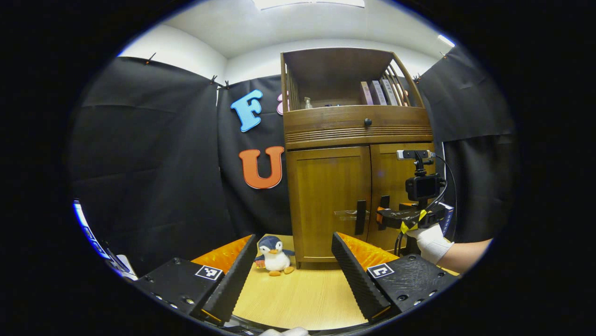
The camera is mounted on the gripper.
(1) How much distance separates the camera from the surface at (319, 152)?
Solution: 44.0 cm
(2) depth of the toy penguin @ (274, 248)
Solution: 49.6 cm
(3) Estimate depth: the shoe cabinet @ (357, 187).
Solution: 42.3 cm
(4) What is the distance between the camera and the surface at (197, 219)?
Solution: 71.0 cm
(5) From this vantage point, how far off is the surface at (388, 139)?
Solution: 39.5 cm
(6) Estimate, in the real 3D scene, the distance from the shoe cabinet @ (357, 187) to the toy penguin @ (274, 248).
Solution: 39.6 cm
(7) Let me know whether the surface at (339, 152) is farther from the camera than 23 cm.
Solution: yes
